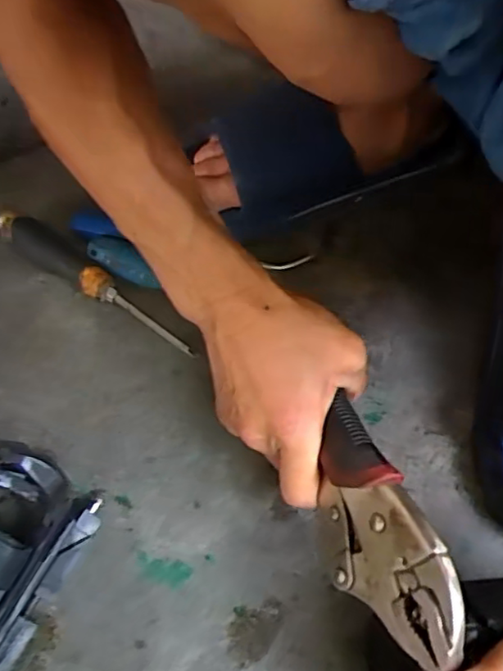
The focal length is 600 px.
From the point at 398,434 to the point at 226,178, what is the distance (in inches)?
9.55

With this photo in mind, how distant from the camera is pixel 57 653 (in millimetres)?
343

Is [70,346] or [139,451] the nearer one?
[139,451]

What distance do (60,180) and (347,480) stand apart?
449 millimetres

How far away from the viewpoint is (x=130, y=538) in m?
0.38

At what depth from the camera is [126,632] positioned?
349 millimetres

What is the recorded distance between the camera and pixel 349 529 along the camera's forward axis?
0.32 meters

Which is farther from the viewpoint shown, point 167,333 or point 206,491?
point 167,333

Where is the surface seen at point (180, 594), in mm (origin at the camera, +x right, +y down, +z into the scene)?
(-43, 153, 363)

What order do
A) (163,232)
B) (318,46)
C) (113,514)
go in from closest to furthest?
(318,46) → (163,232) → (113,514)

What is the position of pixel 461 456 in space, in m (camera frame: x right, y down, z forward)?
(0.139, 0.080, 0.415)

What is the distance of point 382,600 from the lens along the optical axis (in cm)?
29.8

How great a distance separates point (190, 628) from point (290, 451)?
12.0 centimetres

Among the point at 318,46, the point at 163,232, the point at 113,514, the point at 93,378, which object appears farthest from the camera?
the point at 93,378

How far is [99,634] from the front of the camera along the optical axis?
1.140 feet

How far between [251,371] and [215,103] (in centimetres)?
30.8

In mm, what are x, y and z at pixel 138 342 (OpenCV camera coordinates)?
(-86, 5, 448)

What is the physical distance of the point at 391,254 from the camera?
1.654 ft

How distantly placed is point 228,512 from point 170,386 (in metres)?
0.10

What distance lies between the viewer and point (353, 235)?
0.51m

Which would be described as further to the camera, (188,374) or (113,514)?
(188,374)

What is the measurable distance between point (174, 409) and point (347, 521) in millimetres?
152

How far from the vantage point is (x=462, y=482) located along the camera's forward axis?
408 millimetres
